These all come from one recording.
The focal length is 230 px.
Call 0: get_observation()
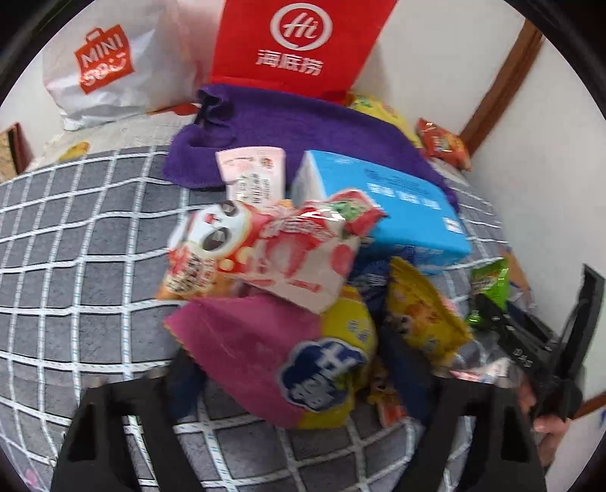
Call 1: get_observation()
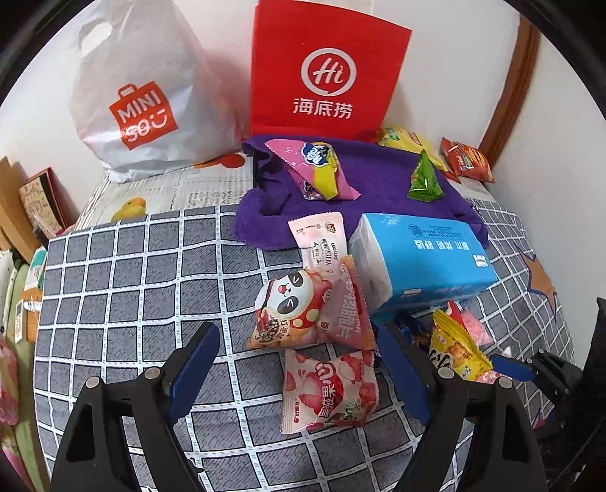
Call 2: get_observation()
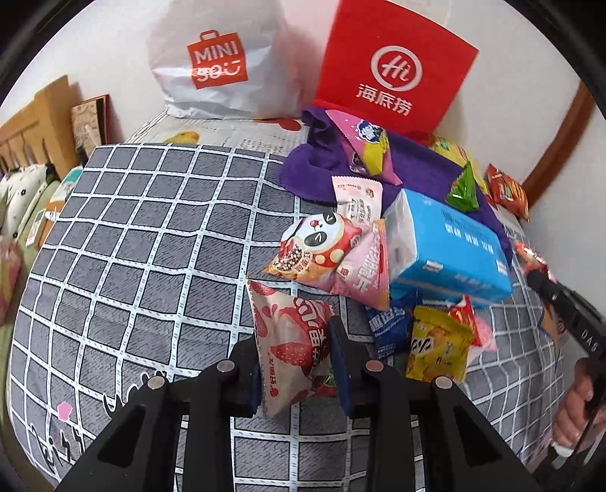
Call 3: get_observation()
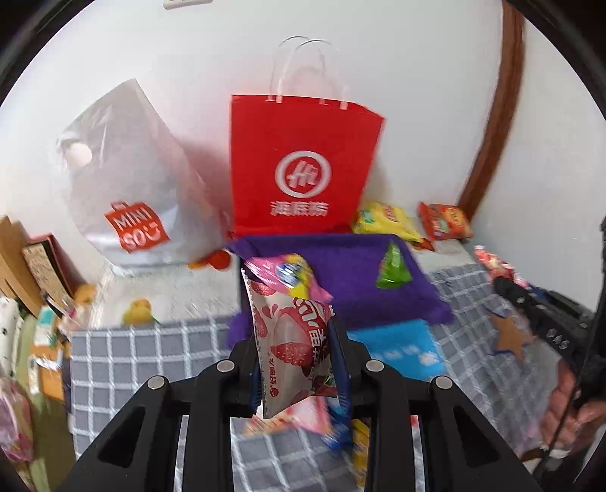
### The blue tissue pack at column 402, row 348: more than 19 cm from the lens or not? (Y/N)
Y

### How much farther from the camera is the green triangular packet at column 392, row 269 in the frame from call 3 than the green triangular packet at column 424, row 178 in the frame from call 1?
7.5 cm

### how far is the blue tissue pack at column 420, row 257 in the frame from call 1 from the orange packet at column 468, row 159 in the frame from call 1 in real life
50.0 cm

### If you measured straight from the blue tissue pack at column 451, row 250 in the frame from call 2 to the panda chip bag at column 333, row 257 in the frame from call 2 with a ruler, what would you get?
10.6 cm

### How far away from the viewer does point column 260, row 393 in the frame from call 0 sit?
7.9 cm

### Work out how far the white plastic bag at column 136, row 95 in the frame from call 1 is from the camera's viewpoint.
18.4 cm

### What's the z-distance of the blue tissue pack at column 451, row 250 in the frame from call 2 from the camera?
17.0 cm

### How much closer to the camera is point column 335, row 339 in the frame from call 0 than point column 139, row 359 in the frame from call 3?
16.7 cm

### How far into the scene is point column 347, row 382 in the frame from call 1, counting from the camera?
15.0 cm

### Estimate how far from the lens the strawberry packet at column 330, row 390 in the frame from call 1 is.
14.5 cm

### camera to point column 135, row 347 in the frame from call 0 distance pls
10.8 cm

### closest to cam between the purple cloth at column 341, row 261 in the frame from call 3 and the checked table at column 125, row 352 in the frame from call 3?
The checked table

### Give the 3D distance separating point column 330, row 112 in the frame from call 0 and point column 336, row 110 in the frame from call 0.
1.2 cm

